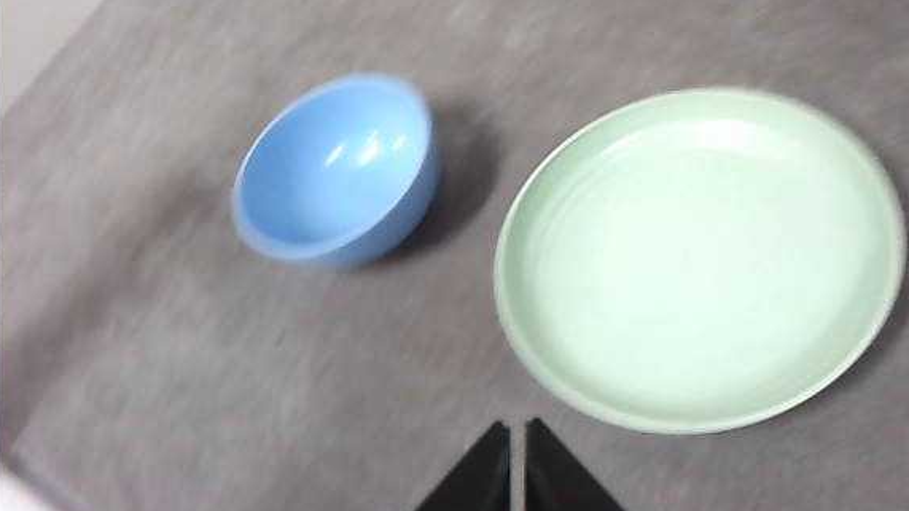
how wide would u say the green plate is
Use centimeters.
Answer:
20.0
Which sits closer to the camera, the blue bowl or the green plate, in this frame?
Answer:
green plate
